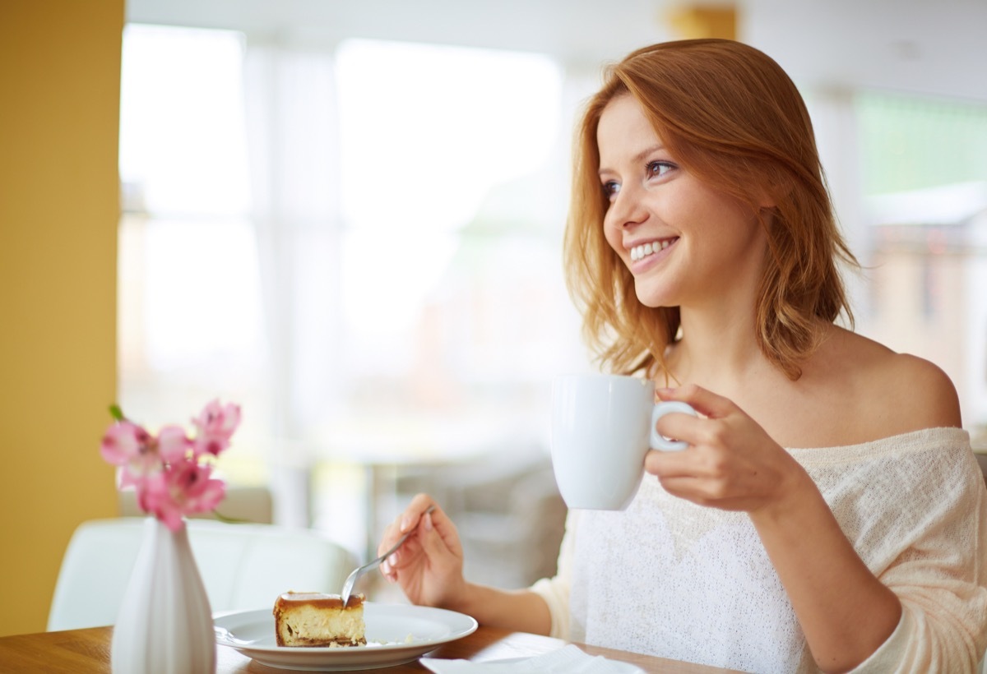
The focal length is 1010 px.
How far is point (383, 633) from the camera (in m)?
1.06
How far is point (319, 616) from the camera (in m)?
1.01
